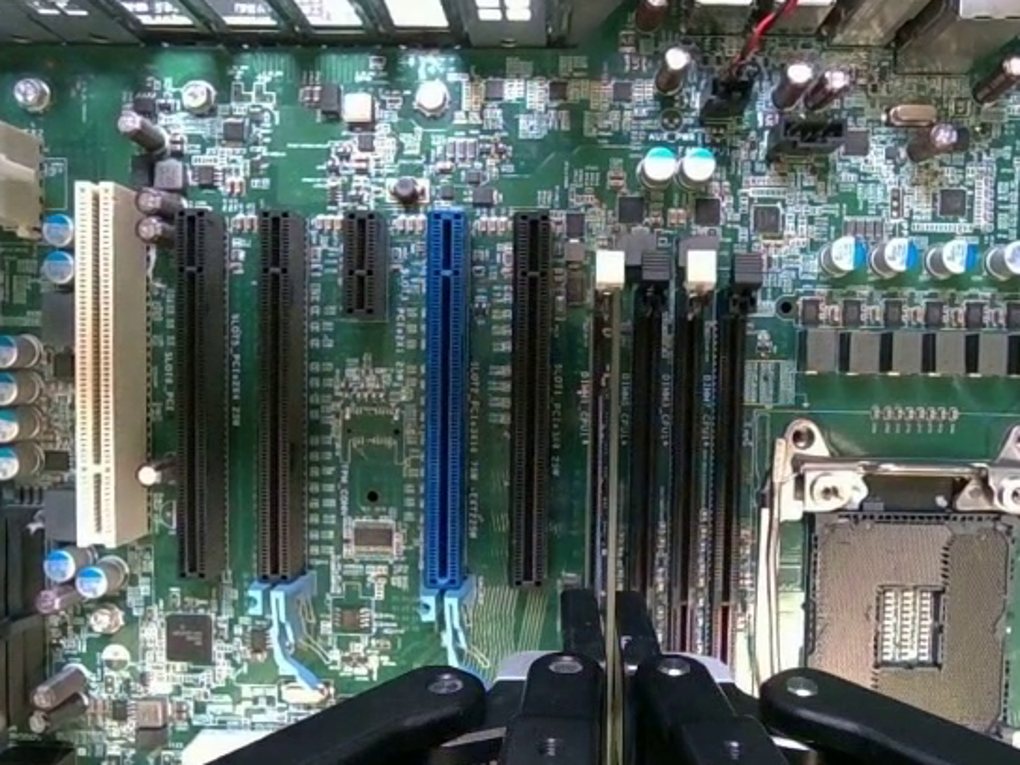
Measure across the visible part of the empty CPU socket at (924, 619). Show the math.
Actual size ≈ 4.9 cm
Opposite edges: (812, 614), (1003, 624)
Size in pixels = sqrt((1003 - 812)^2 + (624 - 614)^2) = 191 px
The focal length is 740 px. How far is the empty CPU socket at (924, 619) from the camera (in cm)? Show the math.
Distance = focal length * actual size / size in pixels = 740 * 4.9 / 191 = 19.0 cm
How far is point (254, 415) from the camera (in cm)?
18.7
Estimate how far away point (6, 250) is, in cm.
18.5
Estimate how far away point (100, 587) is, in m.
0.18
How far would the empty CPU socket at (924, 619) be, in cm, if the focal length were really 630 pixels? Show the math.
Distance = focal length * actual size / size in pixels = 630 * 4.9 / 191 = 16.2 cm
